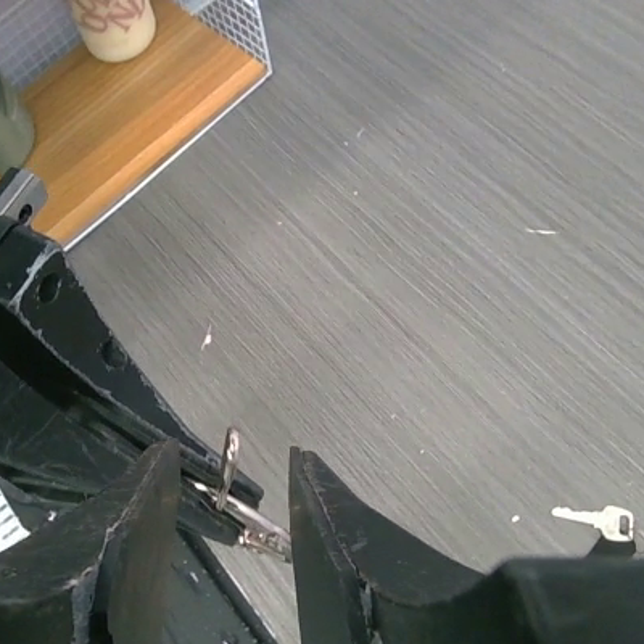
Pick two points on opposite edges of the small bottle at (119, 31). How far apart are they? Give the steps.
Actual span ≈ 7.4 cm
Endpoints: (79, 31), (155, 31)
Span in pixels = 155 - 79 = 76 px
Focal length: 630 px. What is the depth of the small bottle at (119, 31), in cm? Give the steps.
Distance = focal length × actual span / span in pixels = 630 × 7.4 / 76 = 61.3 cm
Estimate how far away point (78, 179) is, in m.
0.599
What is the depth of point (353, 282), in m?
0.531
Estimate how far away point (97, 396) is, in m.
0.181
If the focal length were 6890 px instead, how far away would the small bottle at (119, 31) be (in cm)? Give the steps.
Distance = focal length × actual span / span in pixels = 6890 × 7.4 / 76 = 670.9 cm
